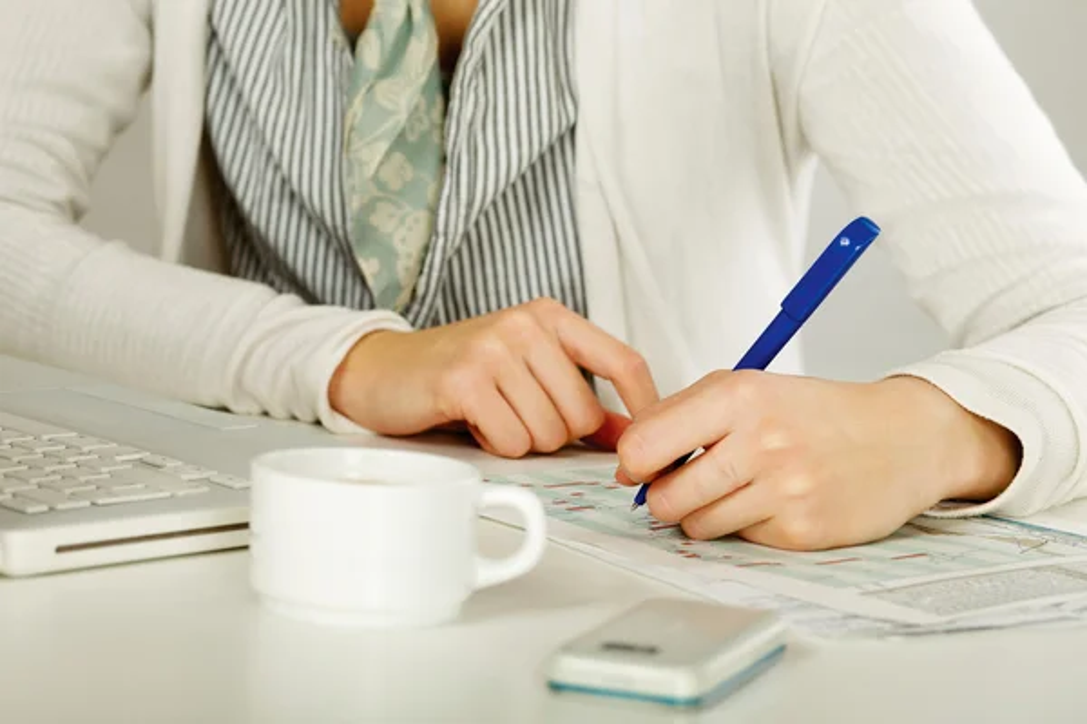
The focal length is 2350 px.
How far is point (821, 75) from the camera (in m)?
1.300
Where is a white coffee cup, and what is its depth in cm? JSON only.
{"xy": [377, 534], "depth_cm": 74.4}
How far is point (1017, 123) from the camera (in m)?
1.202
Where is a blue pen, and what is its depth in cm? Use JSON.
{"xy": [798, 308], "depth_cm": 94.0}
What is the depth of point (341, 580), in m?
0.750
